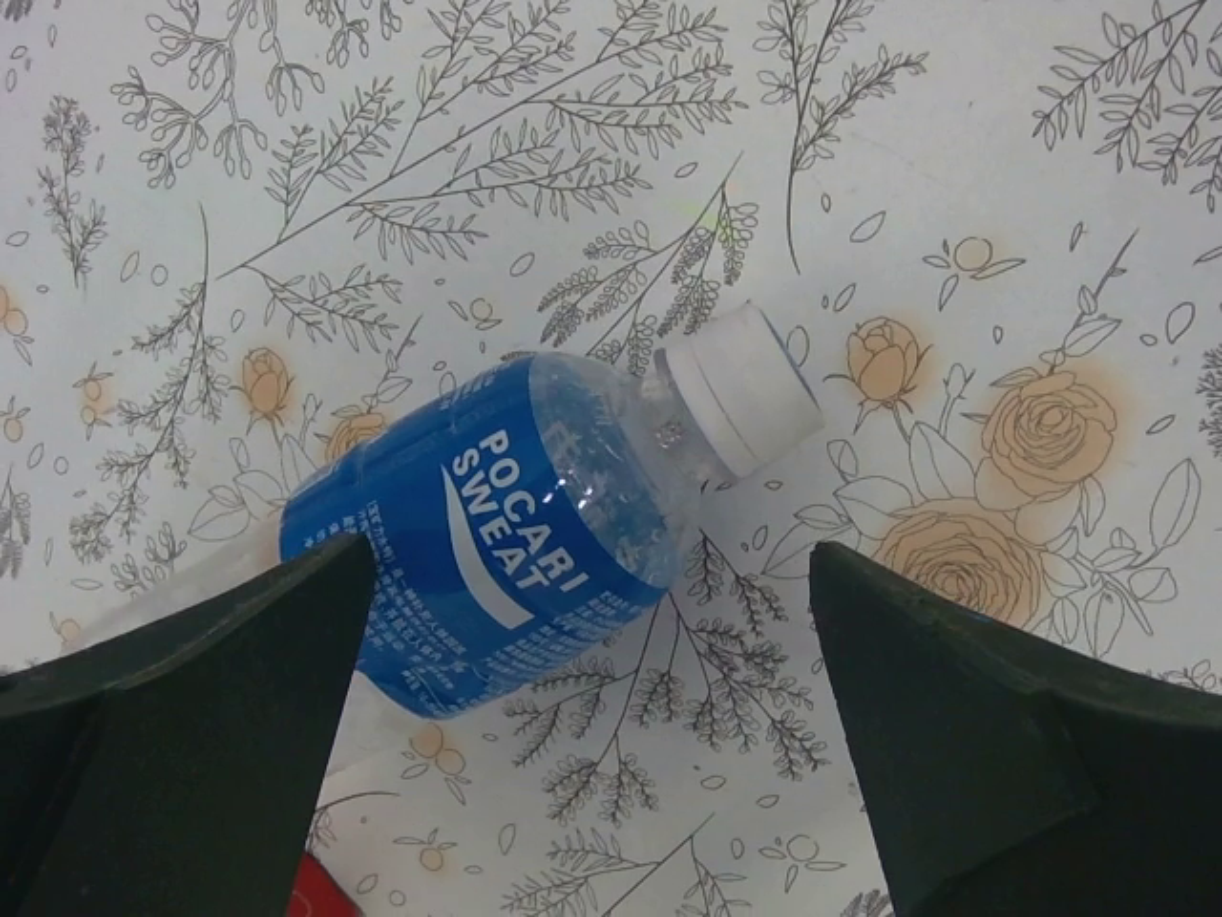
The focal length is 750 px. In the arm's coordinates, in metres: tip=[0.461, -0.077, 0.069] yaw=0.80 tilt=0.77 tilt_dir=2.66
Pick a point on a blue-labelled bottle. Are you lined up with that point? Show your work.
Blue-labelled bottle: pixel (480, 554)
Spot straight below the gripper: (589, 556)
Error right in the image ≈ -0.019 m
Error up in the image ≈ 0.001 m
Image right, in the arm's axes = (cos(yaw), sin(yaw)) = (cos(0.80), sin(0.80)) = (0.697, 0.717)
Image up, in the arm's axes = (-sin(yaw), cos(yaw)) = (-0.717, 0.697)
Move = error right · image right + error up · image up = -0.019 · (0.697, 0.717) + 0.001 · (-0.717, 0.697) = (-0.014, -0.013) m
Goal = tip + move = (0.461, -0.077) + (-0.014, -0.013) = (0.447, -0.090) m
Length of the move = √((-0.014)² + (-0.013)²) = 0.019 m
Lined up (within 0.02 m)? 0.019 < 0.02, so yes
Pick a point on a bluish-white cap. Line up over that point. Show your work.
Bluish-white cap: pixel (736, 383)
Spot straight below the gripper: (589, 556)
Error right in the image ≈ 0.027 m
Error up in the image ≈ 0.034 m
Image right, in the arm's axes = (cos(yaw), sin(yaw)) = (cos(0.80), sin(0.80)) = (0.697, 0.717)
Image up, in the arm's axes = (-sin(yaw), cos(yaw)) = (-0.717, 0.697)
Move = error right · image right + error up · image up = 0.027 · (0.697, 0.717) + 0.034 · (-0.717, 0.697) = (-0.006, 0.043) m
Goal = tip + move = (0.461, -0.077) + (-0.006, 0.043) = (0.455, -0.034) m
Length of the move = √((-0.006)² + 0.043²) = 0.043 m
Lined up already (within 0.02 m)? 0.043 ≥ 0.02, so no
